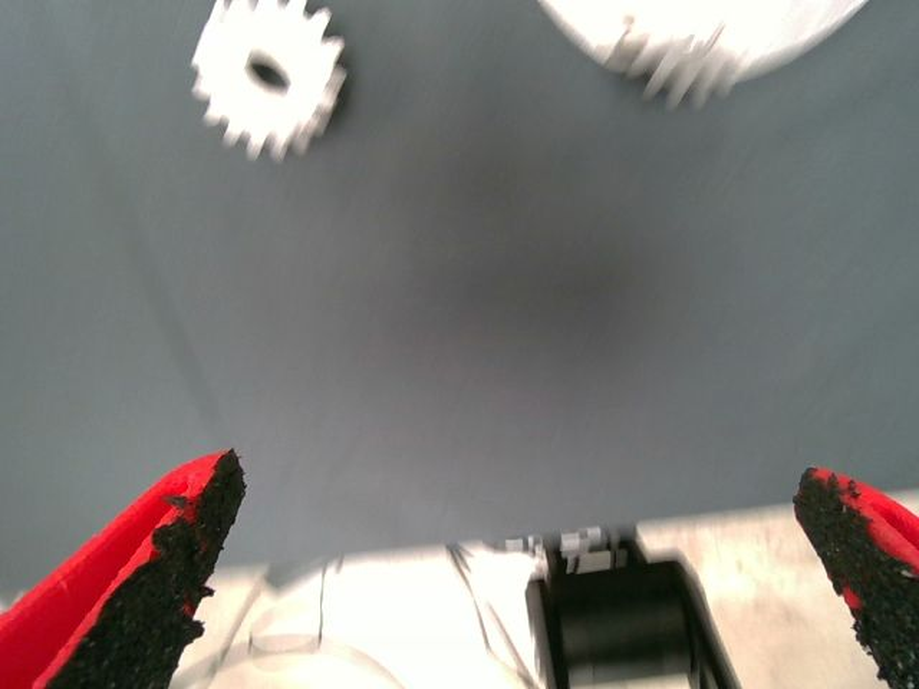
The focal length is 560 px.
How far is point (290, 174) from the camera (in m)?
0.21
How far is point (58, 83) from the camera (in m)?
0.19
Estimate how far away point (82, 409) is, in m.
0.26
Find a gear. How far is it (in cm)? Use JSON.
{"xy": [266, 61], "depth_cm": 18.6}
